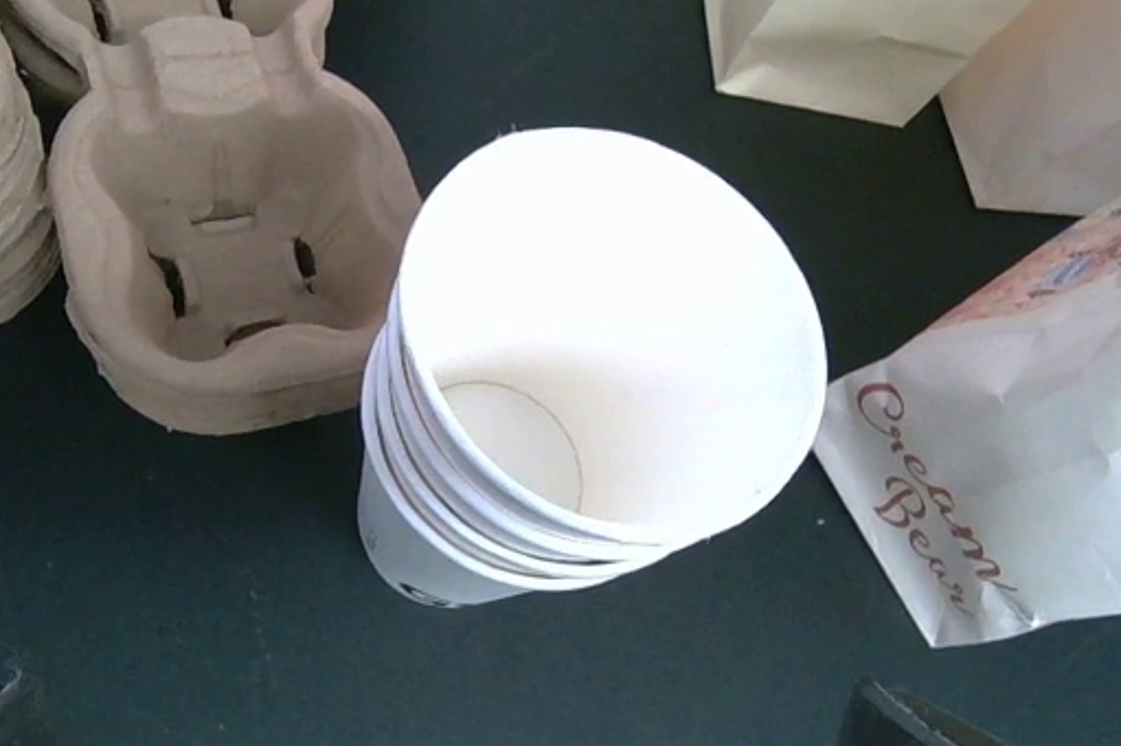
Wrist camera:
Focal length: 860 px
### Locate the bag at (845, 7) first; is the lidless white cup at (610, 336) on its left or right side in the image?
Left

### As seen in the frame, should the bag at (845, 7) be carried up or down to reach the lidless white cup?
Down

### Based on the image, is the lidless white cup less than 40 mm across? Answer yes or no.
No

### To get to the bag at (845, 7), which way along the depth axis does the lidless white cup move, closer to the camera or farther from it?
Farther

